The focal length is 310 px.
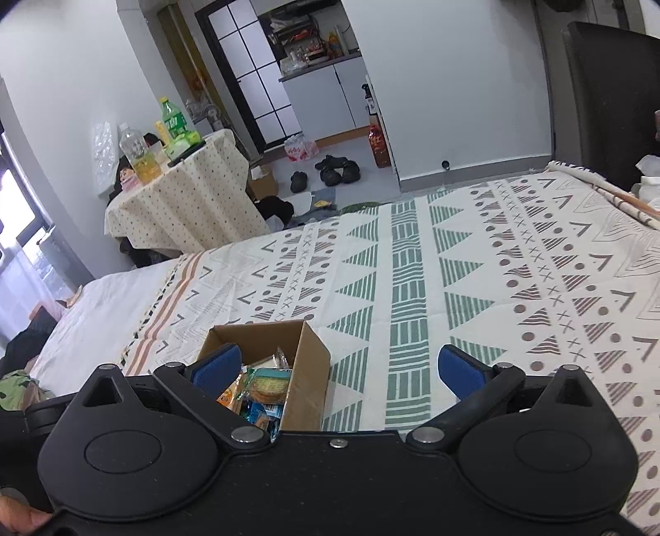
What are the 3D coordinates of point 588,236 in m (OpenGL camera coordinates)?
(0.411, 0.056, -0.379)

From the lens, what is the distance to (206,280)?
72.1 centimetres

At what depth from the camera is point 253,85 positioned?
273.3 cm

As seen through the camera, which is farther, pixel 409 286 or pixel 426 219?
pixel 426 219

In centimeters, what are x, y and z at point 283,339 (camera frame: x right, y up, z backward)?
(-7.0, -8.7, -37.9)

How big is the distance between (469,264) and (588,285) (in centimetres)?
19.6

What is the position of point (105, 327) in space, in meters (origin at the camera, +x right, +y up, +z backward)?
(-0.703, -0.172, -0.719)

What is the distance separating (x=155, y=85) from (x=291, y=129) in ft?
6.17

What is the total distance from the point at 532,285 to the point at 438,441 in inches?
16.28

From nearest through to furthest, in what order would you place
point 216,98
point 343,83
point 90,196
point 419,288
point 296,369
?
point 296,369
point 419,288
point 90,196
point 343,83
point 216,98

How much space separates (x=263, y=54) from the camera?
248.7cm

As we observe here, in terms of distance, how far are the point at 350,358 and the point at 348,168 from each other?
1.67 meters

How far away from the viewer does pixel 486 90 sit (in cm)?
118.6

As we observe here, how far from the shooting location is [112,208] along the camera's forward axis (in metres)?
0.83

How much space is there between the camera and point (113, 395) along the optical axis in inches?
2.70

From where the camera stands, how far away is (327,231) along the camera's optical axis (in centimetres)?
67.6

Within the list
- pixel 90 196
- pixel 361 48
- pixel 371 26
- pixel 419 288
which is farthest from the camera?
pixel 90 196

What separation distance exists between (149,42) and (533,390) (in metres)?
2.22

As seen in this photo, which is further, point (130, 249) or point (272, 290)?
point (130, 249)

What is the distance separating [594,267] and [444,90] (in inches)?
49.93

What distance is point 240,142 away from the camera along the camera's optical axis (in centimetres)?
310.8

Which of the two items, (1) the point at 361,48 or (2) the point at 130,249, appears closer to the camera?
(1) the point at 361,48

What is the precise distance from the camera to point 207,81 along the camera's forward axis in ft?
8.64
